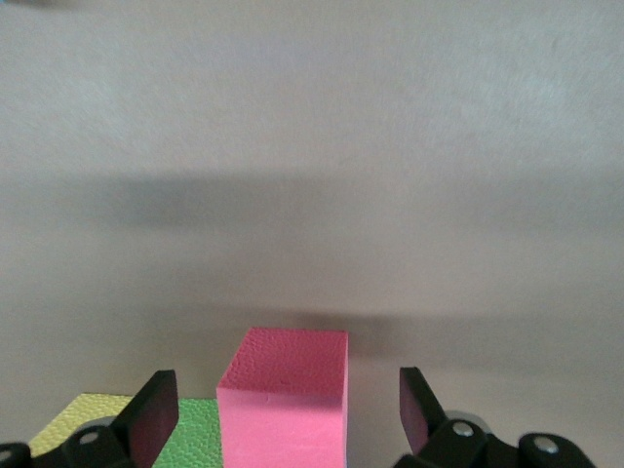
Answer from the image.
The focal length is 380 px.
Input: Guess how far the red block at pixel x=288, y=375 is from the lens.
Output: 180mm.
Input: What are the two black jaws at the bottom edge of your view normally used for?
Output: Gripping and holding objects
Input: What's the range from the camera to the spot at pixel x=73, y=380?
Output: 253mm.
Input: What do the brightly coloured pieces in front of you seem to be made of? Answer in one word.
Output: Foam
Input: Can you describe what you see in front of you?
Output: A pink block stands between two black gripper jaws at the bottom of the view. Yellow and green textured surfaces are visible to its left, partly behind the left jaw. The rest of the view is a plain greyish surface with soft, blurry shadows across it.
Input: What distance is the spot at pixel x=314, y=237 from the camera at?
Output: 214mm.
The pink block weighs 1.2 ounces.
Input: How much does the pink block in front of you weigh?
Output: The pink block weighs 1.2 ounces.
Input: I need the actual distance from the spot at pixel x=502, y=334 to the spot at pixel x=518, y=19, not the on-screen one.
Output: 165mm.
